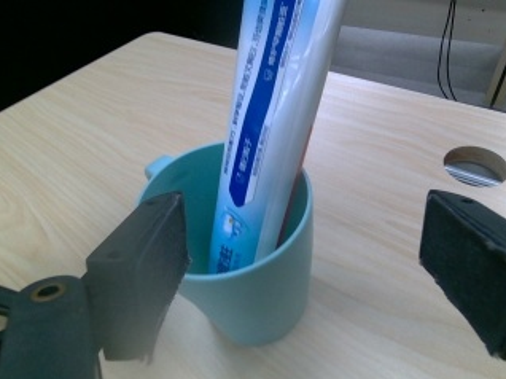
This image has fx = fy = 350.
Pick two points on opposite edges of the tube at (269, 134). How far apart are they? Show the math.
True size ≈ 3.8 cm
Endpoints: (228, 129), (308, 140)
Size in the image = √((308 − 228)² + (140 − 129)²) = 81 px
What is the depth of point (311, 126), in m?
0.15
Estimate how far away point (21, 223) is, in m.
0.32
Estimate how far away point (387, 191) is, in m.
0.29
